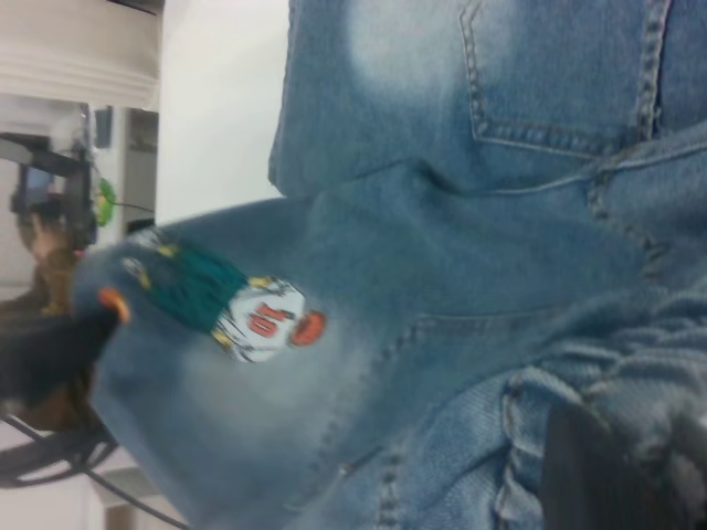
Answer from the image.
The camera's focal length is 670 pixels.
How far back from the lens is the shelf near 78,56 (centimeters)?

94.9cm

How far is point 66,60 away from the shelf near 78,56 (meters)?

0.017m

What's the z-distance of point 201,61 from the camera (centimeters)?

76.9cm

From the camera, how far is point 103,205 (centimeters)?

168.1cm

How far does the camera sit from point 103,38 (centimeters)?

97.1cm

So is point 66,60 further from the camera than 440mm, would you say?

Yes

